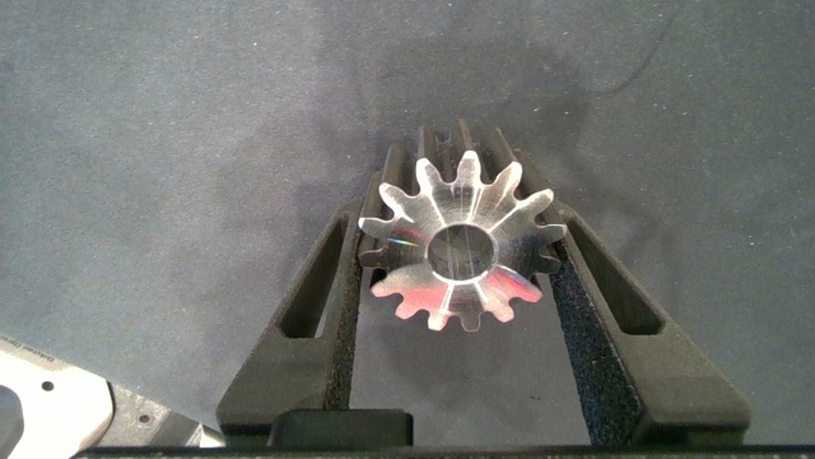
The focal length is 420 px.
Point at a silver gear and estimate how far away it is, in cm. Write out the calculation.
Pixel: (465, 216)
Endpoints: (378, 257), (561, 224)
Apparent size = sqrt((561 - 378)**2 + (257 - 224)**2) = 186 px
Physical size ~ 4.3 cm
Distance = focal length * physical size / apparent size = 420 * 4.3 / 186 = 9.7 cm
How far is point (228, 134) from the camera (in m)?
0.138
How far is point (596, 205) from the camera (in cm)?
14.3
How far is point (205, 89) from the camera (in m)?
0.131
